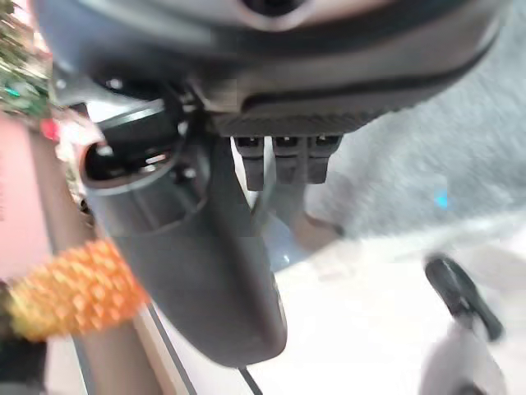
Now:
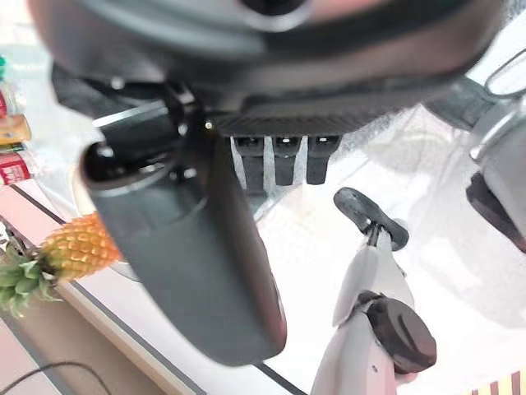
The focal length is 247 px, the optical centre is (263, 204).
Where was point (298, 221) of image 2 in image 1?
[375, 273]
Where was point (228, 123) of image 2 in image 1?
on the gripper
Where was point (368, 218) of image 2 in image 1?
[471, 303]
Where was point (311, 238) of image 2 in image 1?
[383, 297]
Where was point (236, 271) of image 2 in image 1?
on the gripper
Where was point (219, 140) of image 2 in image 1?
on the gripper
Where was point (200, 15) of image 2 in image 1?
on the gripper
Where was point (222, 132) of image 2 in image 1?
on the gripper
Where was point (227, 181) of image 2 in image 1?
on the gripper
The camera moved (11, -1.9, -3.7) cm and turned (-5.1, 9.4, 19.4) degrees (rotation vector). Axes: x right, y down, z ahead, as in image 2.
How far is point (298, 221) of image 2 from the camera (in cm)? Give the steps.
Match in image 1: (375, 273)
Lens distortion: small
With the camera's turn undone = (375, 273) rotated by (5.1, -9.4, -19.4) degrees = (340, 215)
Disparity in x = 340 − 298 = 42 px
Pixels from centre = 340 − 263 = 77 px
Depth = (focal length × move right − pixels from centre × move ahead) / disparity = (247 × 11 − 77 × (-3.7)) / 42 = (2717 − (-284.9)) / 42 = 3001.9 / 42 = 71.5 cm
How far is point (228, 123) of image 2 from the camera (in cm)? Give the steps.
Match in image 1: it moves with the camera, so can't triangulate
Depth ≈ 6.6 cm
